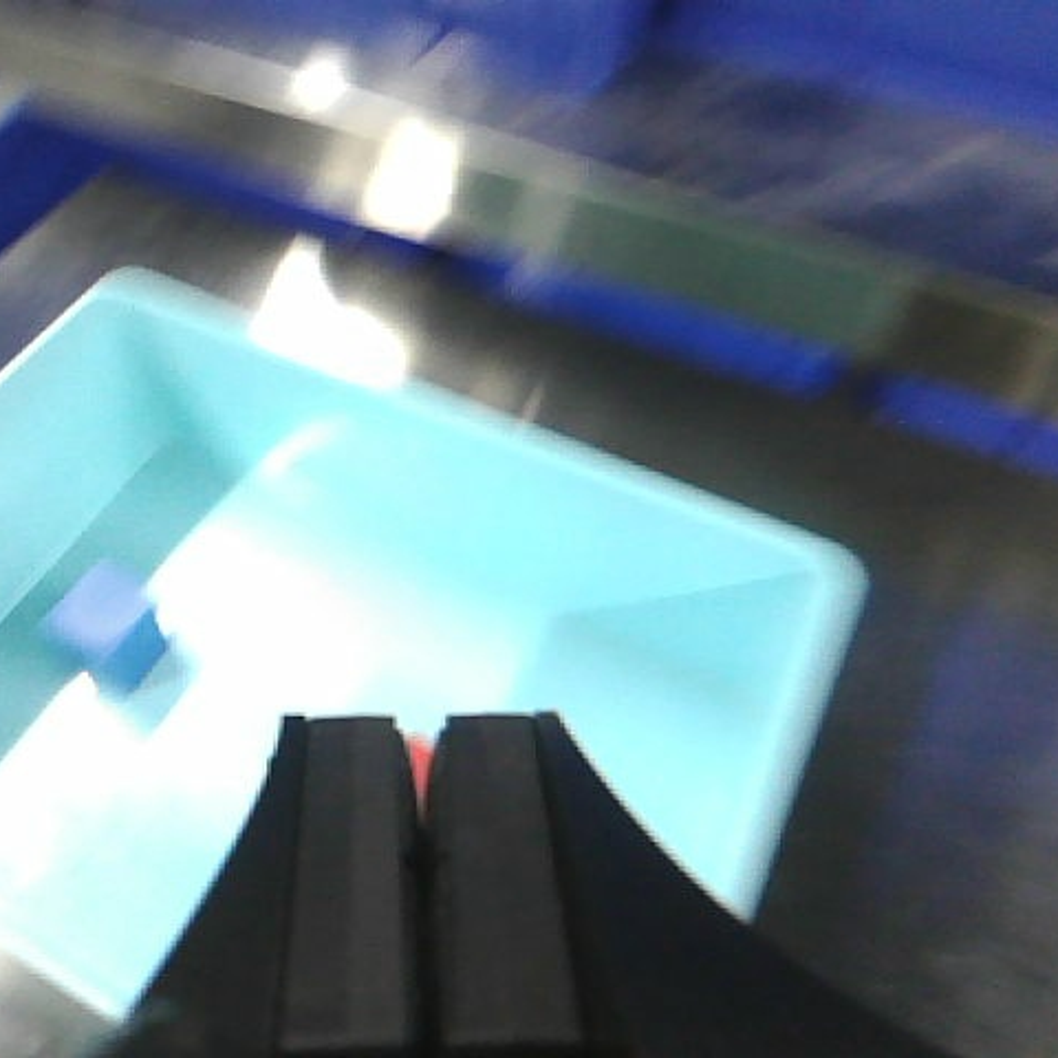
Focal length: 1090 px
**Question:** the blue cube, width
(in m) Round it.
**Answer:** 0.04m

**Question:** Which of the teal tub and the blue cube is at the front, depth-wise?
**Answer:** The blue cube

